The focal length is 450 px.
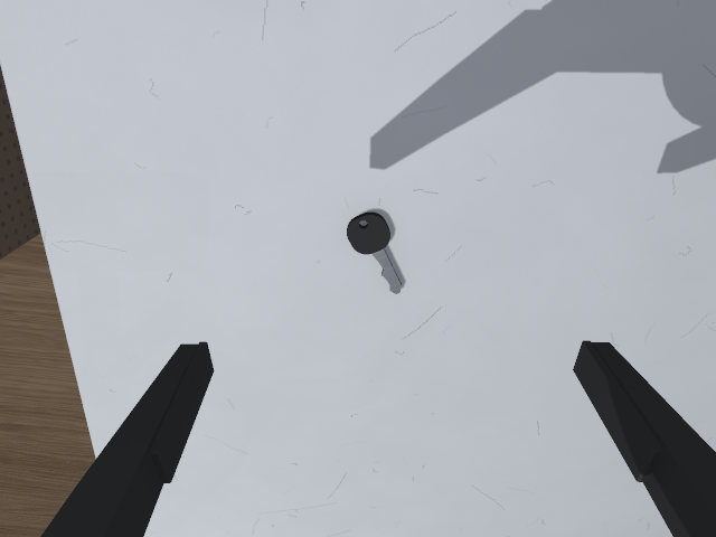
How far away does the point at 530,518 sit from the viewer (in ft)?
0.996

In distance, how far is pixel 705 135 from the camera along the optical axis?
0.179 meters

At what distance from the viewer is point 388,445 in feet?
0.893

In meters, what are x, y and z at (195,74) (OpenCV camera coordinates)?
(-0.063, -0.075, 0.173)

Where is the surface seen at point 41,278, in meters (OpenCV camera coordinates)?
(-0.764, 0.023, 1.082)

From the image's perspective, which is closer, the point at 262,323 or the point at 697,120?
the point at 697,120

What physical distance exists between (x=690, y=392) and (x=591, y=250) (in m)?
0.114

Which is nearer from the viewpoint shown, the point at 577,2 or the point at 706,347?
the point at 577,2

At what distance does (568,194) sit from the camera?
0.192 metres

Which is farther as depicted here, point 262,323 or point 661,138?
point 262,323

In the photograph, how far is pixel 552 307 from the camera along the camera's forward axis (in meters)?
0.220

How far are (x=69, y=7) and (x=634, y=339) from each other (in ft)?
0.940

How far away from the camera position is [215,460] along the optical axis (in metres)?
0.283

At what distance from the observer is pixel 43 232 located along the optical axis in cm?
20.8

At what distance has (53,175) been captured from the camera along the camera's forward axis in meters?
0.194

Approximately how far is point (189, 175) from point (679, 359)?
25.9 centimetres

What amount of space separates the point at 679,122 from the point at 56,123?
250 millimetres
